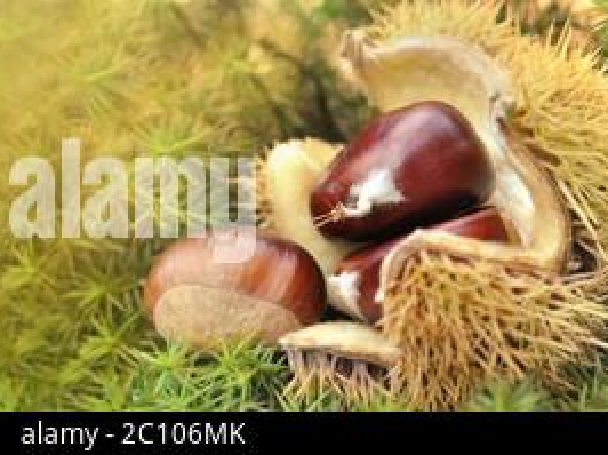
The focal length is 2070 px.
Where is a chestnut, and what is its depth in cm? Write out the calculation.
Location: (403, 174)
Edges: (314, 216), (478, 140)
Size in pixels = sqrt((478 - 314)**2 + (216 - 140)**2) = 181 px
Physical size ~ 3.1 cm
Depth = focal length * physical size / size in pixels = 2070 * 3.1 / 181 = 35.5 cm
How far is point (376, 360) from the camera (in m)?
0.35
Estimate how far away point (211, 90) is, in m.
0.37
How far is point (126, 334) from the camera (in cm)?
36.7
